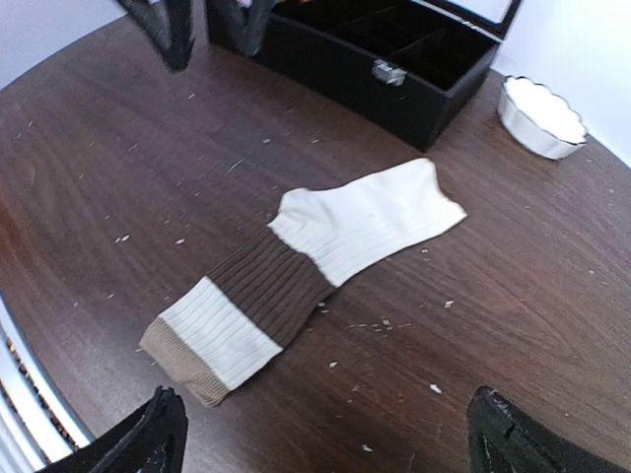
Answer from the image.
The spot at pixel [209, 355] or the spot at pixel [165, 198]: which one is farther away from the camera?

My answer is the spot at pixel [165, 198].

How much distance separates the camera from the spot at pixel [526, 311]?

249 millimeters or so.

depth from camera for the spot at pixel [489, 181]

Maybe 325 millimeters.

